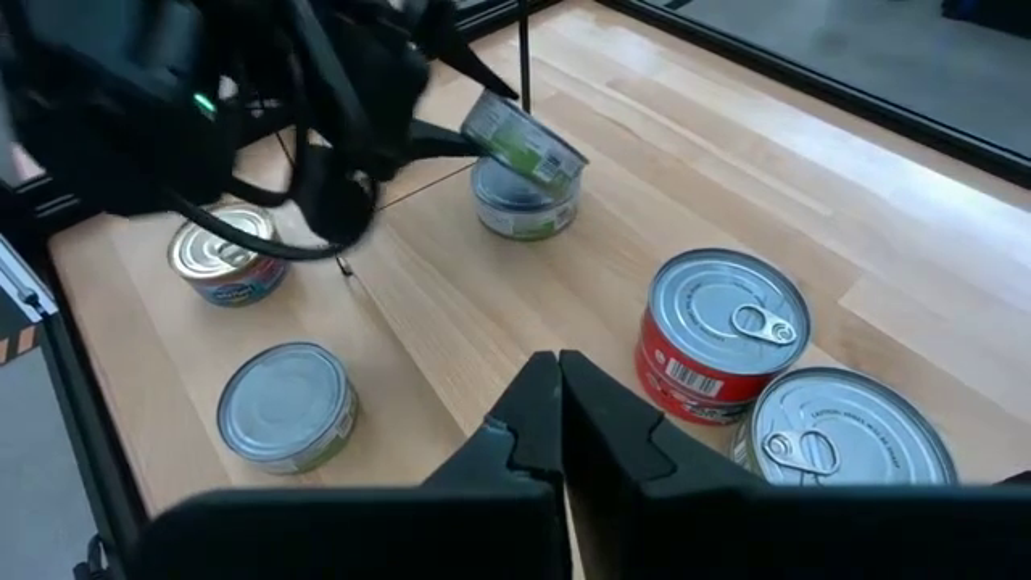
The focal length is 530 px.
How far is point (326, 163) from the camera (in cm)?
27.9
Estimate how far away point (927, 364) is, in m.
0.38
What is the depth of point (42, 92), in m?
0.17
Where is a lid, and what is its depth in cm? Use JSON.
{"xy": [728, 305], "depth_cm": 29.0}
